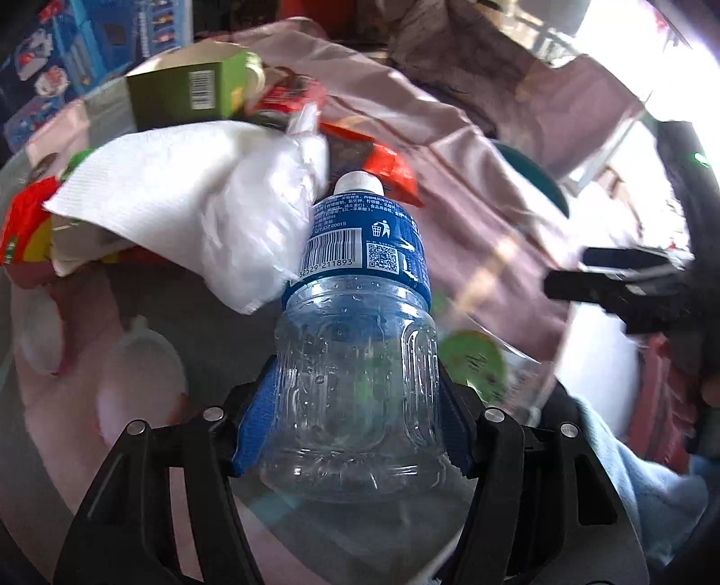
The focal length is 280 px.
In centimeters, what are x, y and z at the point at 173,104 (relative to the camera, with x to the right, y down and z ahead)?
(-14.0, -14.8, 14.6)

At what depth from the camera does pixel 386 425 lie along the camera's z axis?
0.08 metres

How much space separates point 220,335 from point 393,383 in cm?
10.0

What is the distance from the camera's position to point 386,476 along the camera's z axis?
7.4cm

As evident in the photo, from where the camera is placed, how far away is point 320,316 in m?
0.10

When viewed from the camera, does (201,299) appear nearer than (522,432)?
No

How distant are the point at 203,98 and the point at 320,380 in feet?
0.69

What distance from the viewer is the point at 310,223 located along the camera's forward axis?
110mm

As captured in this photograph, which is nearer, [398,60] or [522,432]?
[522,432]

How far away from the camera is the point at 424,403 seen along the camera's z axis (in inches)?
3.45

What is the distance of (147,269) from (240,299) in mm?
116

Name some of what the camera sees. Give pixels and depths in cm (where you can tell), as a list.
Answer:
- white lid [144,373]: 11.2 cm
- clear plastic bottle [360,360]
- green-printed clear packet [473,360]

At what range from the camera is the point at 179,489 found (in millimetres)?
95

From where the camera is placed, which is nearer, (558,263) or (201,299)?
(201,299)

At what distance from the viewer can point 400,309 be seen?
3.80 inches

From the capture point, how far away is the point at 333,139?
16.1cm

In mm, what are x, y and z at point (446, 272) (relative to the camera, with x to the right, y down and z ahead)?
(66, -14, 186)

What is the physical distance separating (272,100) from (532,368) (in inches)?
10.87
